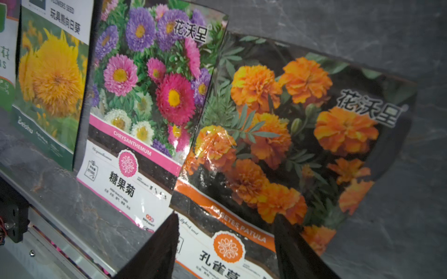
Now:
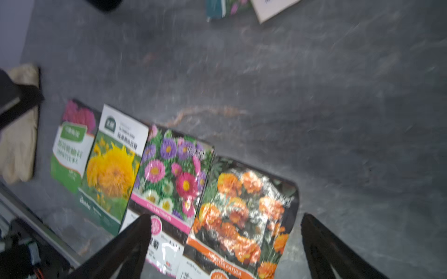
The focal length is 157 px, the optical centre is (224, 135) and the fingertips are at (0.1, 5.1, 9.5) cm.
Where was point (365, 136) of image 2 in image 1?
out of view
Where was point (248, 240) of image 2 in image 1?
[285, 189]
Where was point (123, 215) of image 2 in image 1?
[76, 142]
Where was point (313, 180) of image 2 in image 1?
[437, 67]
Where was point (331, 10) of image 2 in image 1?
out of view
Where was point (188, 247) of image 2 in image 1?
[177, 195]
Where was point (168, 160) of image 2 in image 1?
[140, 52]
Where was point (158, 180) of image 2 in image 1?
[127, 91]
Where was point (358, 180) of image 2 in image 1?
out of view
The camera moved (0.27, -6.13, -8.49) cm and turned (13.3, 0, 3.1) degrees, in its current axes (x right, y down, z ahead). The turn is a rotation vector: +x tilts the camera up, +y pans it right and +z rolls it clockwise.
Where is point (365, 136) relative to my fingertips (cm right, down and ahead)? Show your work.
Same point in image 1: out of view, so can't triangulate
Depth ~ 15.3 cm
Right of the camera = (x - centre x) * depth / focal length = (365 - 224) * 15.3 / 157 = 13.7 cm
Down from the camera = (y - centre y) * depth / focal length = (136 - 135) * 15.3 / 157 = 0.1 cm
Offset = (right, down, depth) - fingertips = (13.7, 0.1, 15.3) - (0.1, 5.1, 9.5) = (13.6, -5.0, 5.8) cm
Between the fingers? no
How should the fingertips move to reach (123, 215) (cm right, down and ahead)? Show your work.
Same point in image 1: (76, 142)
Lens distortion: small
Without the rotation = (76, 142) rotated by (-13.3, 0, -3.1) degrees = (71, 188)
Disparity in x = 71 - 123 = -52 px
Pixels from centre = 71 - 224 = -153 px
Depth = (focal length * move right - pixels from centre * move ahead) / disparity = (157 * 0.27 - (-153) * (-8.49)) / (-52) = (42.39 - 1298.97) / (-52) = -1256.58 / (-52) = 24.2 cm
Right of the camera ~ -15.6 cm
Down from the camera ~ 11.5 cm
Offset = (right, down, depth) - fingertips = (-15.6, 11.5, 24.2) - (0.1, 5.1, 9.5) = (-15.7, 6.4, 14.7) cm
Between the fingers? no
